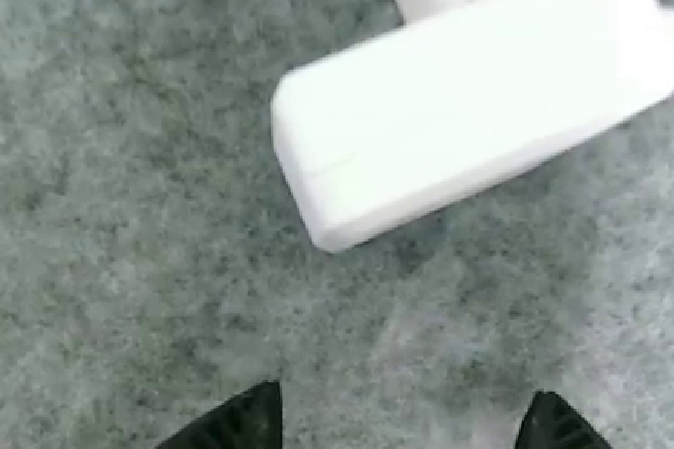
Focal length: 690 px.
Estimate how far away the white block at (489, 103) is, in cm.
8.1
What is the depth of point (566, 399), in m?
0.13
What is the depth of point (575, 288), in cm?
12.4
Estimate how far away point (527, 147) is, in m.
0.08
